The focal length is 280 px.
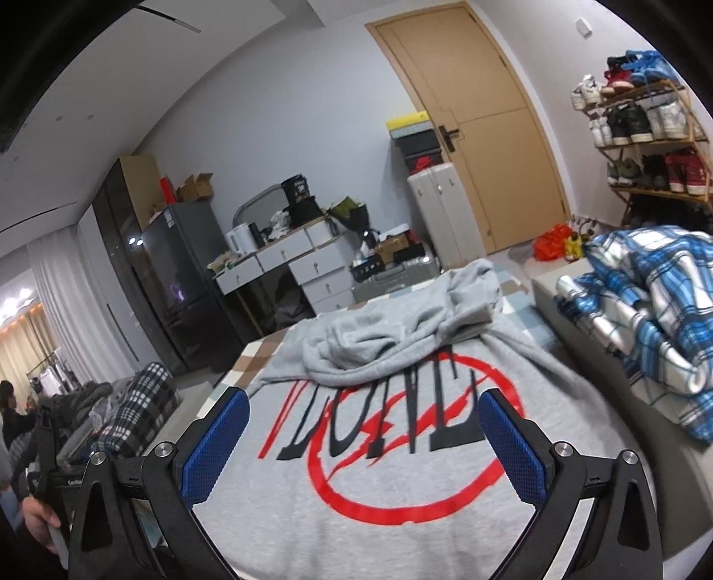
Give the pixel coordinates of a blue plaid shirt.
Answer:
(647, 321)

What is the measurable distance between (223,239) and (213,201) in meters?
0.35

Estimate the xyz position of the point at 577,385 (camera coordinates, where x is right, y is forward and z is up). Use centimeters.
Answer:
(20.4, 19.6, -7.3)

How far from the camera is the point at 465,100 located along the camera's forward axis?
1.43 metres

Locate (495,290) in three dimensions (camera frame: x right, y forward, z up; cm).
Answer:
(21.1, 40.3, 2.9)

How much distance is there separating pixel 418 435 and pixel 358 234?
161.1 centimetres

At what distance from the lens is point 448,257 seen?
146.8 cm

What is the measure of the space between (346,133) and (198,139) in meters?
1.33

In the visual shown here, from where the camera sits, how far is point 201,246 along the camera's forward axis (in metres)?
1.77

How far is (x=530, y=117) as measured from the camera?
1.37 m

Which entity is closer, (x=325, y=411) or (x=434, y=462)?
(x=434, y=462)

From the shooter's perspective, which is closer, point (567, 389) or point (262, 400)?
point (567, 389)

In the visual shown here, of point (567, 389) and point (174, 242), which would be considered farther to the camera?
point (174, 242)

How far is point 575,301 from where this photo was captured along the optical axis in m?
0.20

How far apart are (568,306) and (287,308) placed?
1786 mm

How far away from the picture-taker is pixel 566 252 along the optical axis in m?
1.24

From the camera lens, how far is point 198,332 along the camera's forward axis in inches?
76.43

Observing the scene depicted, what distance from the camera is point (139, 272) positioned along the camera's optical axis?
182.5cm
